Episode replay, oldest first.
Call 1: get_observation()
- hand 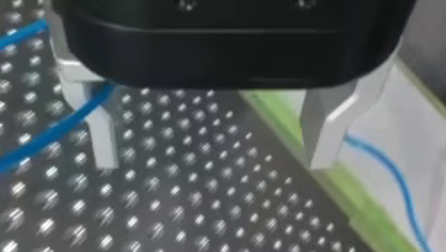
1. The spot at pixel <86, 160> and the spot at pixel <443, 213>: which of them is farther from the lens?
spot at pixel <443, 213>
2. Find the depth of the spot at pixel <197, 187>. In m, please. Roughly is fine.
0.30
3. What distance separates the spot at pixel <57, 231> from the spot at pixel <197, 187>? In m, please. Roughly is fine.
0.10
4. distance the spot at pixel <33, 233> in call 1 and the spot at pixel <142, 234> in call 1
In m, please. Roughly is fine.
0.06
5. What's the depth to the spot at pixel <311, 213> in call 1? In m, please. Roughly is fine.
0.36
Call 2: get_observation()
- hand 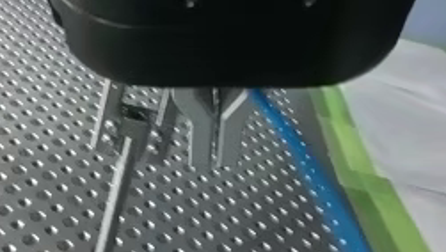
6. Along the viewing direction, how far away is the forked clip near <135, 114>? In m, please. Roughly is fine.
0.22
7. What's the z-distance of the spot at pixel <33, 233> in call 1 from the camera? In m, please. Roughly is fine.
0.21
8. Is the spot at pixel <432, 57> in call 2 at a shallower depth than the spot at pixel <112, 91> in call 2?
no
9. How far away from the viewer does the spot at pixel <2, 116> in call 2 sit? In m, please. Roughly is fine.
0.40
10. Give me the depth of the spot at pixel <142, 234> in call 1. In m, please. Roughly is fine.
0.25
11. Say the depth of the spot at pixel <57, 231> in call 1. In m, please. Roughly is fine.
0.22
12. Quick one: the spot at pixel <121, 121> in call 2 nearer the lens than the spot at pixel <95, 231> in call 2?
yes
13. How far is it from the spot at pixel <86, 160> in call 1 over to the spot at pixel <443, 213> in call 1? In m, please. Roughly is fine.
0.37
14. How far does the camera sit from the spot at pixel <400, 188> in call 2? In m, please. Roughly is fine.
0.49
